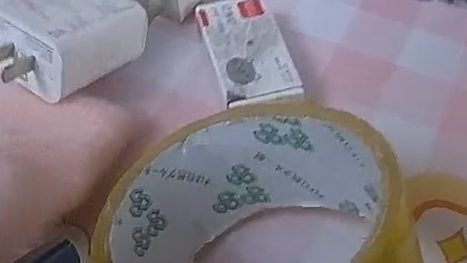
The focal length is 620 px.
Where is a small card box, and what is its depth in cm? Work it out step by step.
Location: (252, 51)
Edges: (213, 65), (283, 38)
Apparent size = sqrt((283 - 213)**2 + (65 - 38)**2) = 75 px
Actual size ~ 3.1 cm
Depth = focal length * actual size / apparent size = 620 * 3.1 / 75 = 25.6 cm
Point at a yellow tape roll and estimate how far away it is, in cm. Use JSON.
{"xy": [260, 250], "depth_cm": 21.4}
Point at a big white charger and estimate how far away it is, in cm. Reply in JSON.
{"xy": [70, 35], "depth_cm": 22.5}
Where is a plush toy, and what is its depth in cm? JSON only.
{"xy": [28, 159], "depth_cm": 20.5}
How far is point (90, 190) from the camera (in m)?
0.22
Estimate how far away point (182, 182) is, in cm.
19.6
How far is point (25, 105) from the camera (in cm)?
22.8
